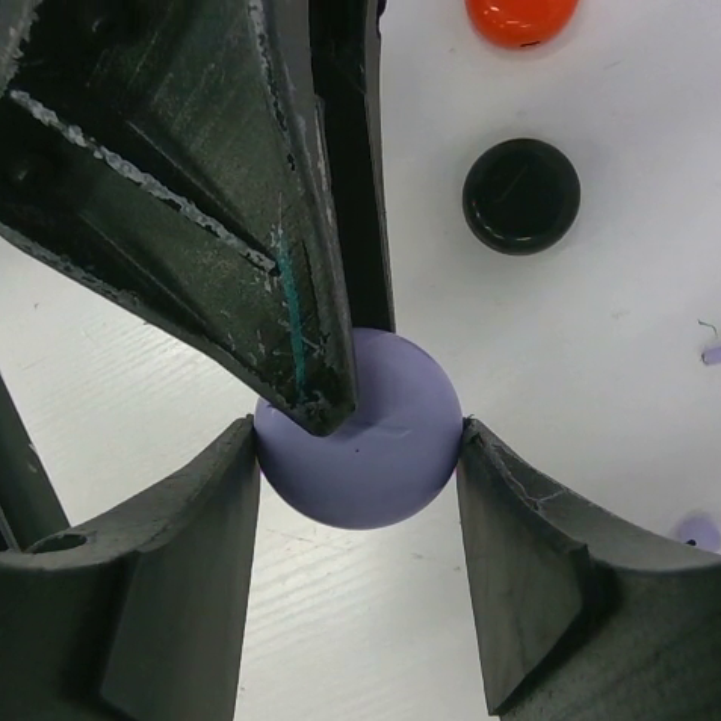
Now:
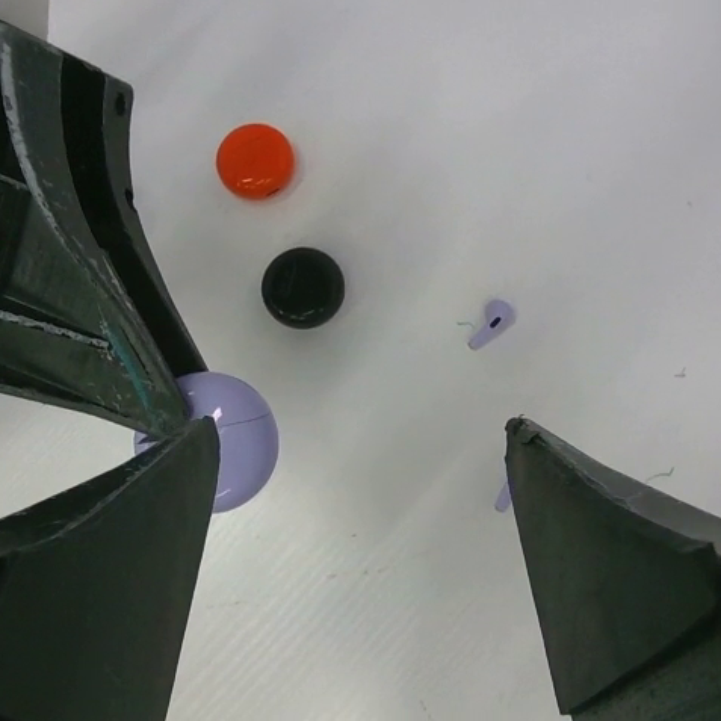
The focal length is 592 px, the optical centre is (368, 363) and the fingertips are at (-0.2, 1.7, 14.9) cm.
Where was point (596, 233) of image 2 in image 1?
out of view
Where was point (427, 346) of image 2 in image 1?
[645, 334]
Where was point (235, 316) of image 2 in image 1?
[414, 198]
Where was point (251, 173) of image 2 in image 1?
[507, 3]
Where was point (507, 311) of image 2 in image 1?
out of view
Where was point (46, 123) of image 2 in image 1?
out of view
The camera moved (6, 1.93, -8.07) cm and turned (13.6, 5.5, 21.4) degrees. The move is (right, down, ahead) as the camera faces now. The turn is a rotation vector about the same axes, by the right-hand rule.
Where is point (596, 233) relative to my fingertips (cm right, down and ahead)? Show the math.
Same point in image 1: out of view, so can't triangulate
Depth by eye ≈ 35.4 cm
Right of the camera = (x − centre x) × depth / focal length = (596 − 368) × 35.4 / 592 = 13.6 cm
Down from the camera = (y − centre y) × depth / focal length = (233 − 363) × 35.4 / 592 = -7.8 cm
Offset = (right, down, depth) − fingertips = (13.6, -7.8, 35.4) − (-0.2, 1.7, 14.9) = (13.8, -9.5, 20.5) cm
Between the fingers? no
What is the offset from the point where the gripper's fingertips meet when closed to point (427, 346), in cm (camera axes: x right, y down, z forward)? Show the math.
Same point in image 1: (645, 334)
Lens distortion: small
Without the rotation = (645, 334) rotated by (-13.6, -5.5, -21.4) degrees = (576, 385)
Parallax in x = 576 − 427 = 149 px
Pixels from centre = 576 − 368 = 208 px
Depth = (focal length × move right − pixels from centre × move ahead) / parallax = (592 × 6 − 208 × (-8.07)) / 149 = (3552 − (-1678.56)) / 149 = 5230.56 / 149 = 35.1 cm
Right of the camera = (x − centre x) × depth / focal length = (427 − 368) × 35.1 / 592 = 3.5 cm
Down from the camera = (y − centre y) × depth / focal length = (346 − 363) × 35.1 / 592 = -1.0 cm
Offset = (right, down, depth) − fingertips = (3.5, -1.0, 35.1) − (-0.2, 1.7, 14.9) = (3.7, -2.7, 20.2) cm
Between the fingers? no
